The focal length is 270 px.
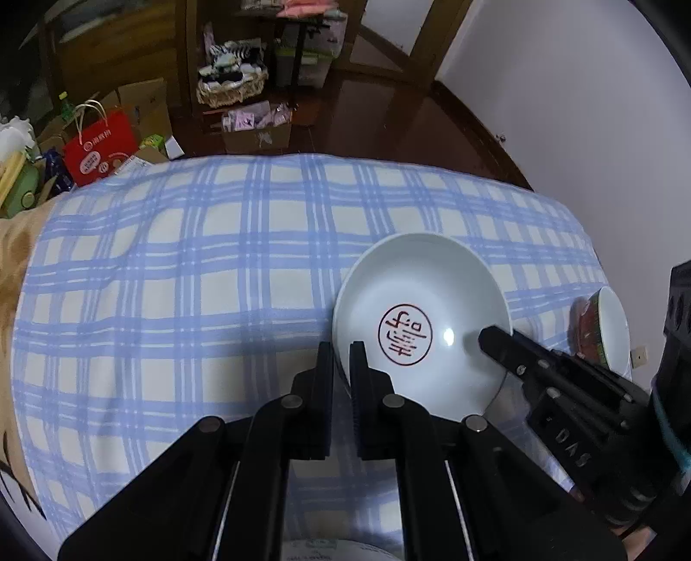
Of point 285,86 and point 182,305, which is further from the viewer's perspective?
point 285,86

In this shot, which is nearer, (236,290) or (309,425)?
(309,425)

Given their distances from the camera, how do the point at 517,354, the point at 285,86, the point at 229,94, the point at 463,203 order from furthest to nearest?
the point at 285,86 → the point at 229,94 → the point at 463,203 → the point at 517,354

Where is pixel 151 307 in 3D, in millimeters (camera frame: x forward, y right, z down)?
(151, -133, 18)

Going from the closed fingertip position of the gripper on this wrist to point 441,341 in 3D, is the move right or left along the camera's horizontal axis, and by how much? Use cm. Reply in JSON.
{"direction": "right", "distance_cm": 6.8}

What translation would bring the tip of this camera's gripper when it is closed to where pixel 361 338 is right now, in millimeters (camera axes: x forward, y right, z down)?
(29, 12, 0)

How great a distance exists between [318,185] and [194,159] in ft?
0.477

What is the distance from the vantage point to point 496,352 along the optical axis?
0.133 meters

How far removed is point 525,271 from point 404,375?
187 mm

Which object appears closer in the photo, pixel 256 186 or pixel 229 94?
pixel 256 186

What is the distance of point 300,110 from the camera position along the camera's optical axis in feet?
3.149

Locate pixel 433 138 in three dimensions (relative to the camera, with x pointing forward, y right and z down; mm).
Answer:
(1180, 472, -738)

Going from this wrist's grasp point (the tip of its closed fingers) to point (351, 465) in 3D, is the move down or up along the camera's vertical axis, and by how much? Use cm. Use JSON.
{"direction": "down", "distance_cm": 8.0}

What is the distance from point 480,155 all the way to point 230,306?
5.201ft

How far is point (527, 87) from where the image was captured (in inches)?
33.68

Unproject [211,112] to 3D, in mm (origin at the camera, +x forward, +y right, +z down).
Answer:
(742, -476, -614)

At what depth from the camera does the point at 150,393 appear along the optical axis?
12.9 cm

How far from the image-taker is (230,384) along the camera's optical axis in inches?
5.67

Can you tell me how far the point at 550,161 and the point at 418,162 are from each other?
2.305ft

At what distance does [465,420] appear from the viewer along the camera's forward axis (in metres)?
0.065

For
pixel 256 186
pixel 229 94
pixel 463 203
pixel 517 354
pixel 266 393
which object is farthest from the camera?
pixel 229 94

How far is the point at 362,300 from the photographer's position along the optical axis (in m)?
0.162

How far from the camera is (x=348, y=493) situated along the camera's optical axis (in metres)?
0.129

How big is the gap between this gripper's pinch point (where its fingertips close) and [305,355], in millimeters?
37

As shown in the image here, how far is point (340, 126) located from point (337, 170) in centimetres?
95.6

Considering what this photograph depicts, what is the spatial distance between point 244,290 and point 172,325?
5.7cm

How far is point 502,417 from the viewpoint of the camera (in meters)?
0.165
